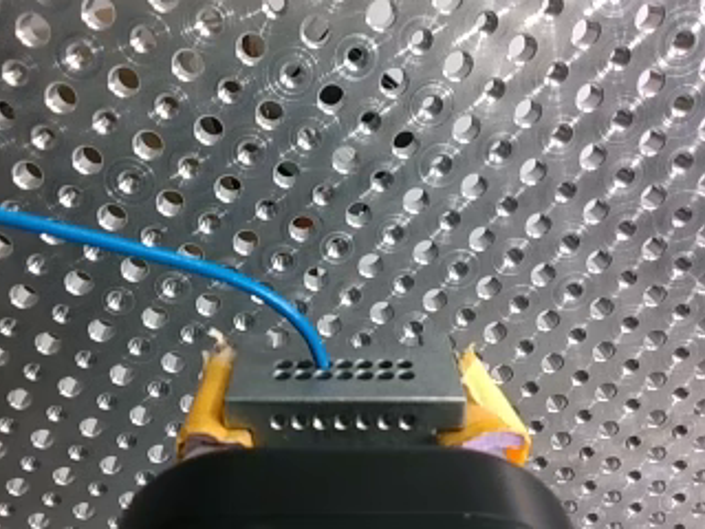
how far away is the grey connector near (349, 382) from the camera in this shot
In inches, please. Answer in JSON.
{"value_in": 4.6}
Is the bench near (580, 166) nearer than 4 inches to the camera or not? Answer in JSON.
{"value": false}
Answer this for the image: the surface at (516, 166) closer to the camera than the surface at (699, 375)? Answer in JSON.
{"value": true}
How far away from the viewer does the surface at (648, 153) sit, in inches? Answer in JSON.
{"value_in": 9.0}
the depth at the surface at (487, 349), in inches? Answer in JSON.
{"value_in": 10.1}
